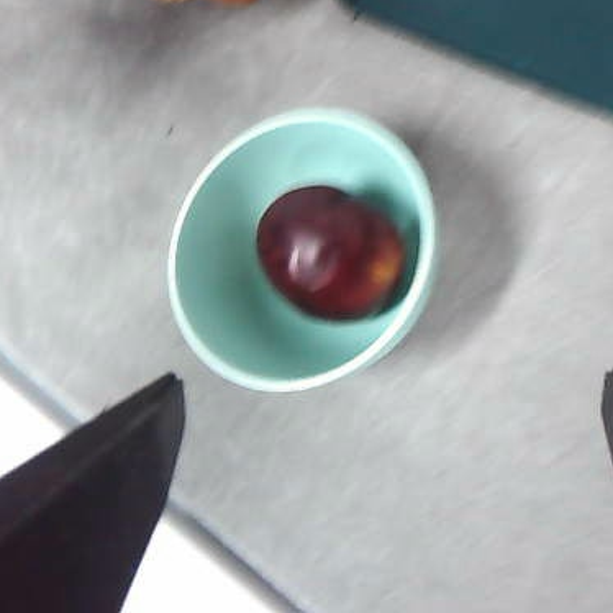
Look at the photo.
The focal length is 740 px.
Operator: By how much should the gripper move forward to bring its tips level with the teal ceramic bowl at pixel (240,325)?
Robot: Looks like 19.6cm.
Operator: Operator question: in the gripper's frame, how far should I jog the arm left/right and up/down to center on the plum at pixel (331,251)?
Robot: Move the gripper 2.6cm to the left and 5.0cm down.
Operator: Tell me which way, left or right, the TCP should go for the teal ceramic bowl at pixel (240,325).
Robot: Confirmed: left.
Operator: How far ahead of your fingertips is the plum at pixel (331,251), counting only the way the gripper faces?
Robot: 17.1cm forward.
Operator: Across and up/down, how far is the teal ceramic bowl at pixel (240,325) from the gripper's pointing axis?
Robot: You'd move 7.1cm to the left and 9.8cm down.
